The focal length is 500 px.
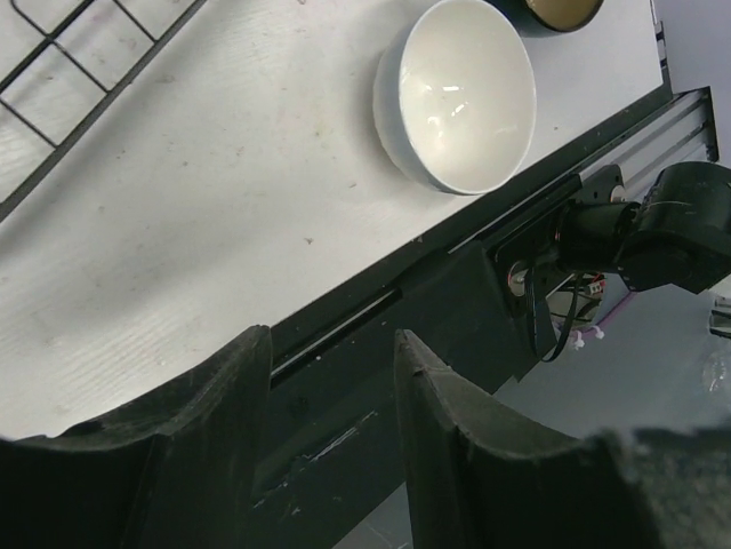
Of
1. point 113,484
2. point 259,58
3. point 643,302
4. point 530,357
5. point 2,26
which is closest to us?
point 113,484

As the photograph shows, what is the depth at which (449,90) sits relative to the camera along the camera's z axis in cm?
36.3

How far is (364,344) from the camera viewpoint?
0.358 meters

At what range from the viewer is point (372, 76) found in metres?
0.342

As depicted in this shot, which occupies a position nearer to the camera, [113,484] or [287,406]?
[113,484]

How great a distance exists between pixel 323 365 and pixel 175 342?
0.103 meters

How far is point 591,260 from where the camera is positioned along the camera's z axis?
17.03 inches

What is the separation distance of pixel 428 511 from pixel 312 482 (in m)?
0.279

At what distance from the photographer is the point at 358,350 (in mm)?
355

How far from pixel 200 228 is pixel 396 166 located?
0.131 meters

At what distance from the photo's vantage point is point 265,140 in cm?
30.2

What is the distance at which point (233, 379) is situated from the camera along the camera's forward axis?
10.2 centimetres

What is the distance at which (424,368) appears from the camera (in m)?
0.106

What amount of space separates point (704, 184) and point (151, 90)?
36.6 cm

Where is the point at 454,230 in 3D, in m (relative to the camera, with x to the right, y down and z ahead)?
(0.071, -0.035, 0.401)

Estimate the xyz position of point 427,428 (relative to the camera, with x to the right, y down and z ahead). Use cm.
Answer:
(1.1, 2.7, 8.7)

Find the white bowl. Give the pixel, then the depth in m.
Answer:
(455, 97), 0.364 m

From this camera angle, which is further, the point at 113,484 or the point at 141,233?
the point at 141,233
